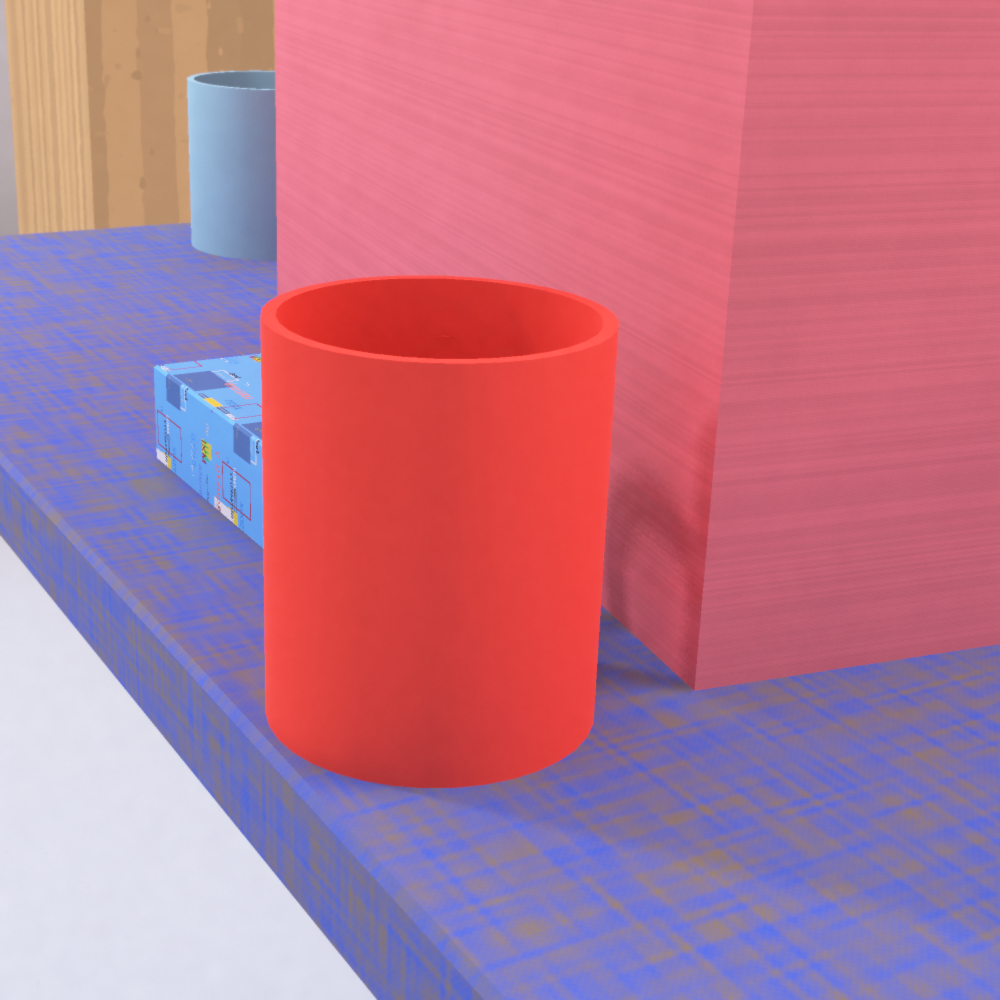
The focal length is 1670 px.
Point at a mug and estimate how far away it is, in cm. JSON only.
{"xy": [434, 524], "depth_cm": 32.0}
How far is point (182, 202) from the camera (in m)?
2.050
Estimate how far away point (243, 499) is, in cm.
46.2
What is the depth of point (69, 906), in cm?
148.1
